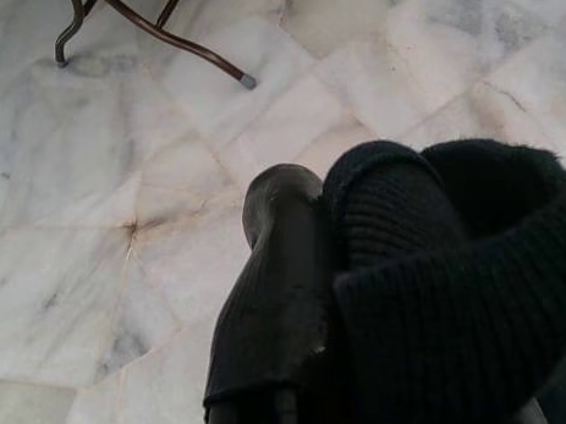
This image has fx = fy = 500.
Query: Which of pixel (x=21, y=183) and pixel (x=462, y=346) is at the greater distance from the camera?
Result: Pixel (x=21, y=183) lies farther out.
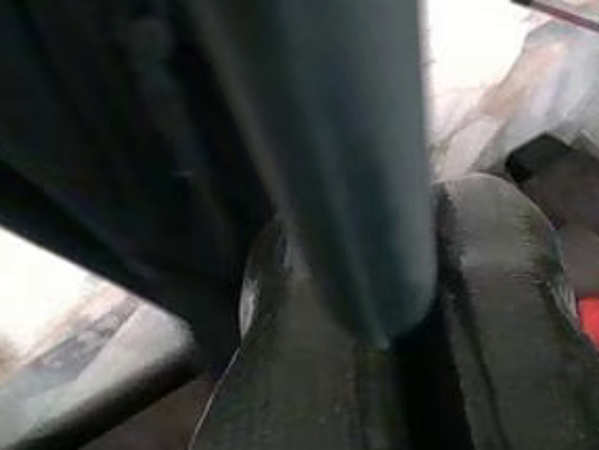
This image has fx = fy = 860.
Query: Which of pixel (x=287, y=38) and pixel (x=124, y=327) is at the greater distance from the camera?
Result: Pixel (x=124, y=327) lies farther out.
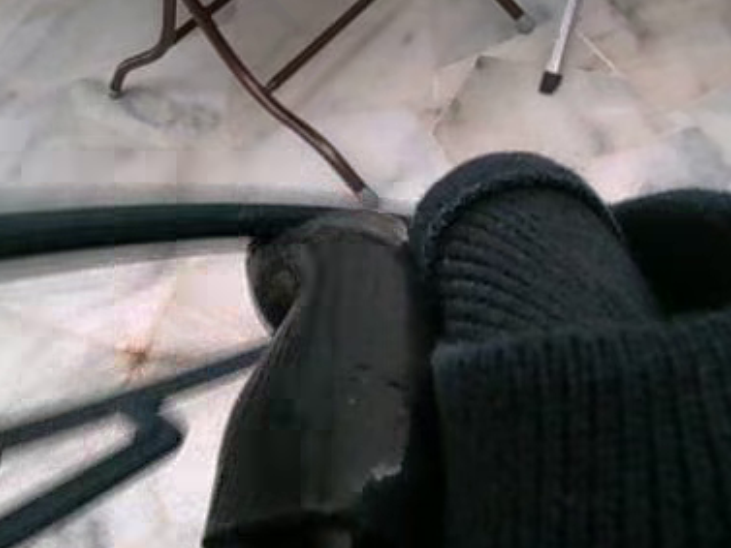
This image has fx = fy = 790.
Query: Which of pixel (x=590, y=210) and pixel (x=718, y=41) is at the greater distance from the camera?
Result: Pixel (x=718, y=41) lies farther out.
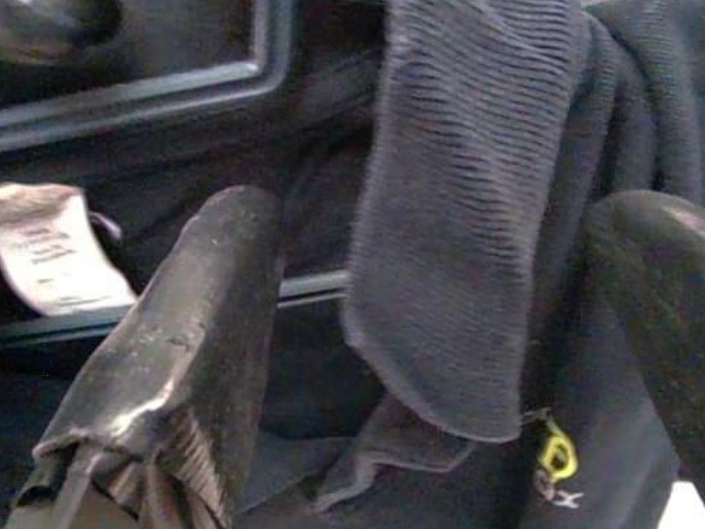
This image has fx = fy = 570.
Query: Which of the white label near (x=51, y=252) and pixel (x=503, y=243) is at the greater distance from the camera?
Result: The white label near (x=51, y=252) lies farther out.
